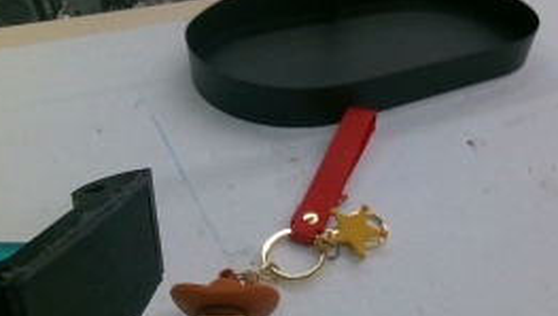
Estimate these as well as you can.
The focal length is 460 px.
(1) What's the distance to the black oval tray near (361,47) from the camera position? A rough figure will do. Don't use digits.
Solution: three hundred seventy-eight millimetres
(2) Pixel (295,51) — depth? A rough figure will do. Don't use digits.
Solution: three hundred seventy-one millimetres
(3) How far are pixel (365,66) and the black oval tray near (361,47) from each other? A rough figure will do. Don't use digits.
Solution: thirty-one millimetres
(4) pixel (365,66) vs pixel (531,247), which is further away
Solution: pixel (365,66)
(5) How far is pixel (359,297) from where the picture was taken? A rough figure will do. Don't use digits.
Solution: two hundred one millimetres
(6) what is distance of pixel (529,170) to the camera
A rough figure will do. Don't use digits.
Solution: two hundred sixty-three millimetres
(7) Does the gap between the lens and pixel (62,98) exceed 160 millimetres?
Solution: yes
